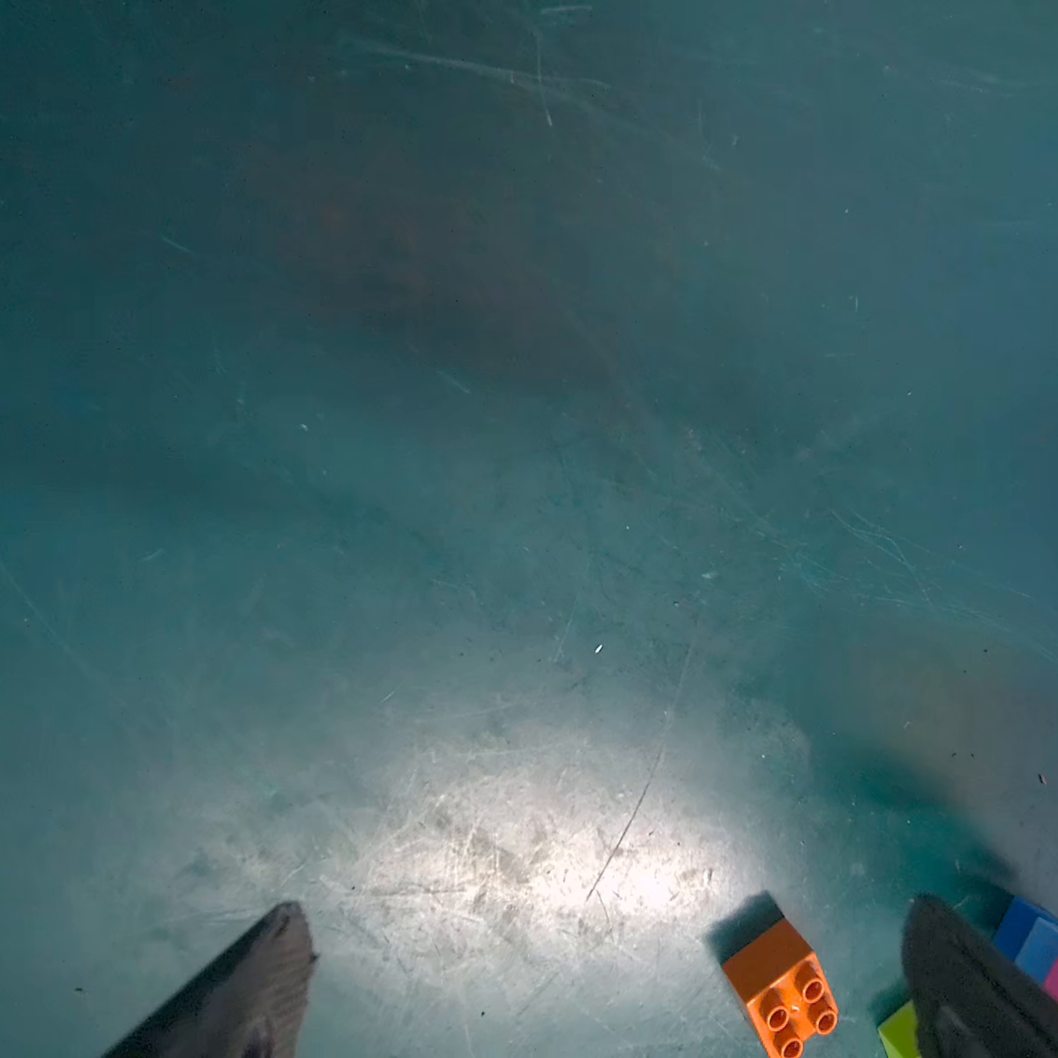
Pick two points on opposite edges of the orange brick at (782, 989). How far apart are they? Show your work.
Actual span ≈ 3.1 cm
Endpoints: (746, 1009), (822, 968)
Apparent span = √((822 − 746)² + (1009 − 968)²) = 86 px
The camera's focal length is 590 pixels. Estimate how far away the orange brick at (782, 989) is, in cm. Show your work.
Depth = focal length × actual span ÷ apparent span = 590 × 3.1 ÷ 86 = 21.3 cm
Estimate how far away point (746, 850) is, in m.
0.226
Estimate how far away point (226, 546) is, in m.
0.161
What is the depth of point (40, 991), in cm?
16.3
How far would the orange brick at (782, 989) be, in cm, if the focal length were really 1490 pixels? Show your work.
Depth = focal length × actual span ÷ apparent span = 1490 × 3.1 ÷ 86 = 53.7 cm
